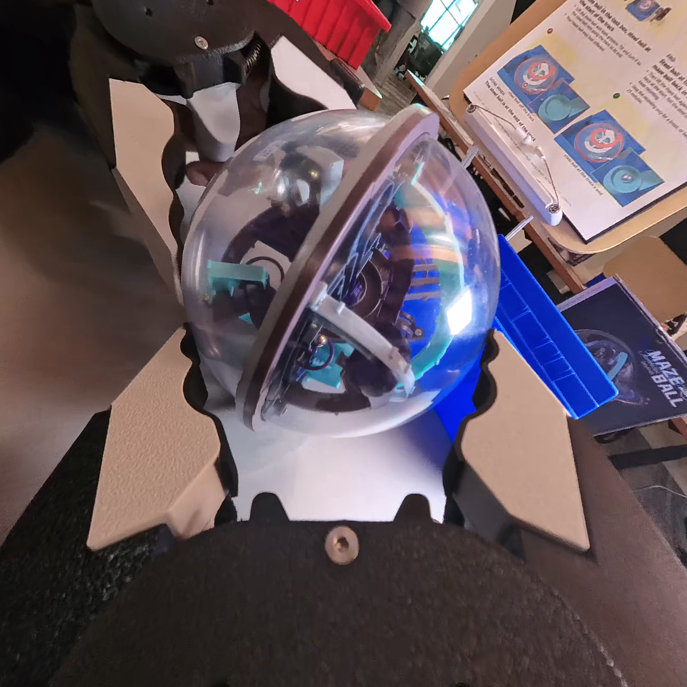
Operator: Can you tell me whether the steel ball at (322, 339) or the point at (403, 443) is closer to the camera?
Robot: steel ball at (322, 339)
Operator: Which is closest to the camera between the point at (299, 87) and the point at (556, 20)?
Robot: point at (299, 87)
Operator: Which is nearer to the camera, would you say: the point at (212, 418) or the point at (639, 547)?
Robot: point at (639, 547)
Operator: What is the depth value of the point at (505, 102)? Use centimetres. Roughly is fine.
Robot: 40
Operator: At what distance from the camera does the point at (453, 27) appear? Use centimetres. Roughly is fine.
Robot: 425
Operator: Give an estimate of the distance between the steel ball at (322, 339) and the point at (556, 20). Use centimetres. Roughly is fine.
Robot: 59
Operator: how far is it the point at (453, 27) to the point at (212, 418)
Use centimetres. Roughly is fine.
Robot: 649
